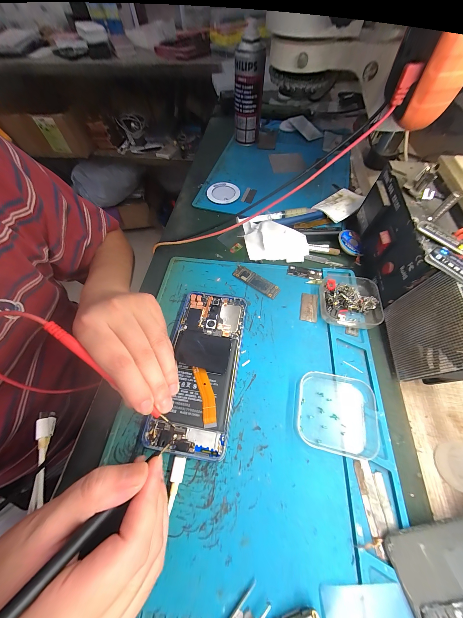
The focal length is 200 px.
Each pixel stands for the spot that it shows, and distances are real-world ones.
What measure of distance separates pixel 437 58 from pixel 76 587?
380 mm

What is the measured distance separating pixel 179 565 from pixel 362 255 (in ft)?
1.165

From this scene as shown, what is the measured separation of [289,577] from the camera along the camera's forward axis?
0.142m

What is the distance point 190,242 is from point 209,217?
0.242 ft

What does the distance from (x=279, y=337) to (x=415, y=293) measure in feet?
0.439

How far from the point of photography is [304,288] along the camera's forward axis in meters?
0.260

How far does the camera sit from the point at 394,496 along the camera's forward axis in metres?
0.160

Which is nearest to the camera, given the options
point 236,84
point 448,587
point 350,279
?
point 448,587

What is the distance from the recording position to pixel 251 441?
183 millimetres

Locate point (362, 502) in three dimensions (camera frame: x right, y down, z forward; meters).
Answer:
(0.102, 0.152, 0.159)

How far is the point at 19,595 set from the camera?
0.090m

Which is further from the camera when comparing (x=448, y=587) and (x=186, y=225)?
(x=186, y=225)

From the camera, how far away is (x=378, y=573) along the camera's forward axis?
0.461ft

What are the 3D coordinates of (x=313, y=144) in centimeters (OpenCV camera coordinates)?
(16.8, -33.5, 41.5)

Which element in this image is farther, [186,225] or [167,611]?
[186,225]

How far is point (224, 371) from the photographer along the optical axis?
0.668 ft

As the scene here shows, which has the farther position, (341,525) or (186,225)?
(186,225)

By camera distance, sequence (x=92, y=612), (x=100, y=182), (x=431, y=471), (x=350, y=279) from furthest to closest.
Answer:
(x=100, y=182) > (x=350, y=279) > (x=431, y=471) > (x=92, y=612)

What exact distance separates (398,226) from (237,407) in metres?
0.247

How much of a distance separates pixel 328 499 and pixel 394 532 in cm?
4.5

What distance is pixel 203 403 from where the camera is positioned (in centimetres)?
18.9

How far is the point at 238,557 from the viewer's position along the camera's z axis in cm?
14.8

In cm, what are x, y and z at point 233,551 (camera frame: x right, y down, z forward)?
(0.2, 17.8, 14.9)
